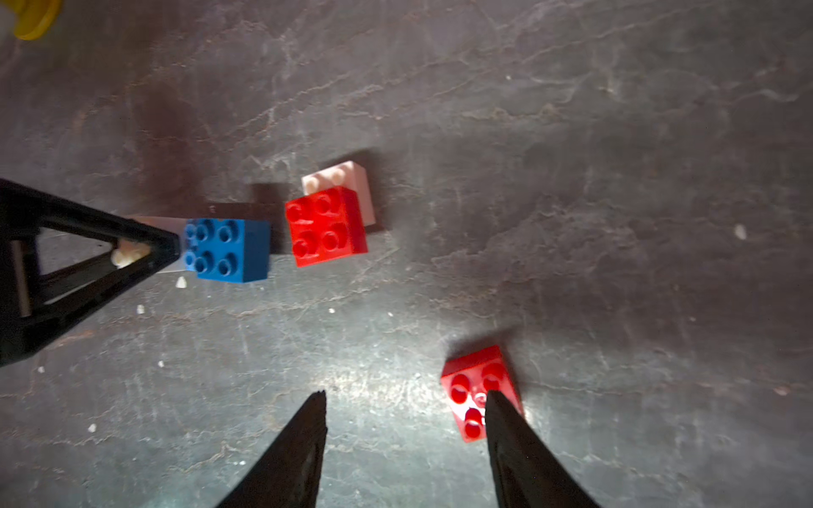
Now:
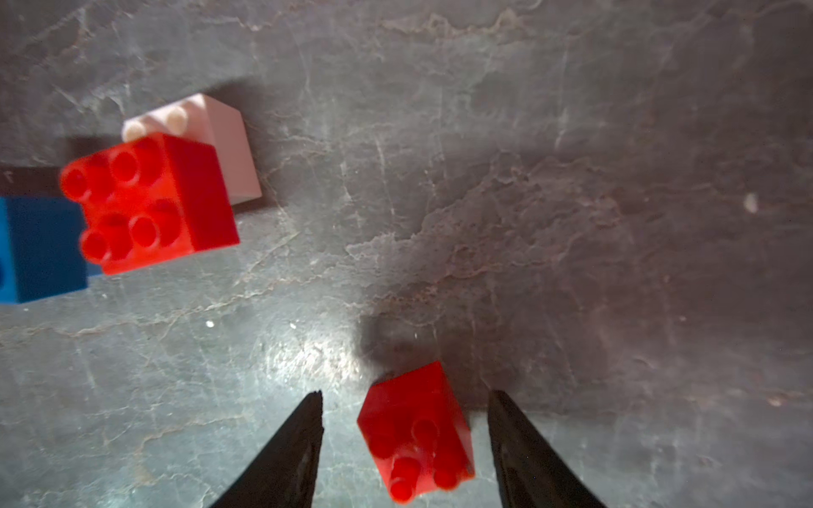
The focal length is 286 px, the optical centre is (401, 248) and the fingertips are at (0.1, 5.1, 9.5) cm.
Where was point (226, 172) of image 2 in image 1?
[361, 207]
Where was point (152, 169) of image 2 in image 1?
[335, 206]
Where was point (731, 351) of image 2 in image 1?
[737, 347]
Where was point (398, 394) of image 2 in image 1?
[467, 366]
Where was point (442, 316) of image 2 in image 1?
[500, 310]
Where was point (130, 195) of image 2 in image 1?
[323, 221]
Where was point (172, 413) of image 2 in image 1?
[298, 375]
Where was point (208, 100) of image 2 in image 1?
[354, 164]
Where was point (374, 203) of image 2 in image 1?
[453, 229]
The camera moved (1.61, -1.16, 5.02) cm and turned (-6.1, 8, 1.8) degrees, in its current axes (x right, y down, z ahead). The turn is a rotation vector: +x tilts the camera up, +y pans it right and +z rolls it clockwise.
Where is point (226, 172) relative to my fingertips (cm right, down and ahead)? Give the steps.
Match in image 1: (361, 207)
Lens distortion: small
Corrected for the turn = (361, 207) rotated by (6.1, -8, -1.8) degrees = (316, 176)
Disparity in x = 316 - 226 = 90 px
Pixels from centre = 316 - 401 = -85 px
Depth = (focal length × move right - pixels from centre × move ahead) / disparity = (286 × 1.61 - (-85) × 5.02) / 90 = (460.46 - (-426.7)) / 90 = 887.16 / 90 = 9.9 cm
Right of the camera = (x - centre x) × depth / focal length = (226 - 401) × 9.9 / 286 = -6.1 cm
Down from the camera = (y - centre y) × depth / focal length = (172 - 248) × 9.9 / 286 = -2.6 cm
Offset = (right, down, depth) - fingertips = (-6.1, -2.6, 9.9) - (0.1, 5.1, 9.5) = (-6.2, -7.7, 0.4) cm
Between the fingers? no
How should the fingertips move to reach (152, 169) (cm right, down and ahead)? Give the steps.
Match in image 1: (335, 206)
Lens distortion: small
Corrected for the turn = (335, 206) rotated by (6.1, -8, -1.8) degrees = (287, 175)
Disparity in x = 287 - 152 = 135 px
Pixels from centre = 287 - 401 = -114 px
Depth = (focal length × move right - pixels from centre × move ahead) / disparity = (286 × 1.61 - (-114) × 5.02) / 135 = (460.46 - (-572.28)) / 135 = 1032.74 / 135 = 7.6 cm
Right of the camera = (x - centre x) × depth / focal length = (152 - 401) × 7.6 / 286 = -6.6 cm
Down from the camera = (y - centre y) × depth / focal length = (169 - 248) × 7.6 / 286 = -2.1 cm
Offset = (right, down, depth) - fingertips = (-6.6, -2.1, 7.6) - (0.1, 5.1, 9.5) = (-6.7, -7.2, -1.9) cm
Between the fingers? no
